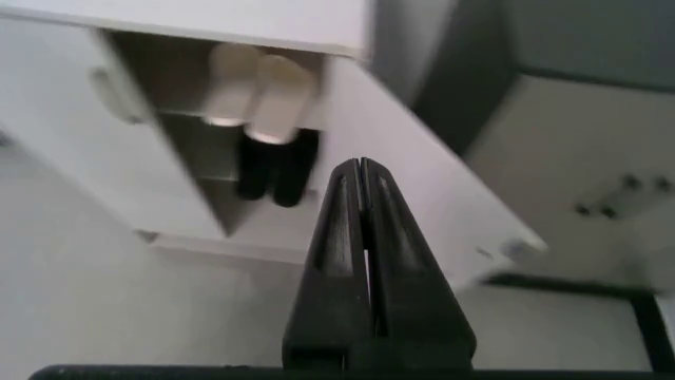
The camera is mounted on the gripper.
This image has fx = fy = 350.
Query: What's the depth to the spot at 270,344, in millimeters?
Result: Roughly 893mm.
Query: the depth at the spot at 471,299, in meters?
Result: Roughly 1.116m.
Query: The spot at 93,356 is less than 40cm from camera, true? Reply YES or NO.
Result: NO.
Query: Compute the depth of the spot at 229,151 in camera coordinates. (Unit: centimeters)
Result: Roughly 73.9cm.
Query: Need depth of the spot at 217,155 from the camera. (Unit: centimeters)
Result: Roughly 73.7cm.
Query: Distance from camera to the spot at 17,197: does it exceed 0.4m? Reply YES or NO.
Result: YES.
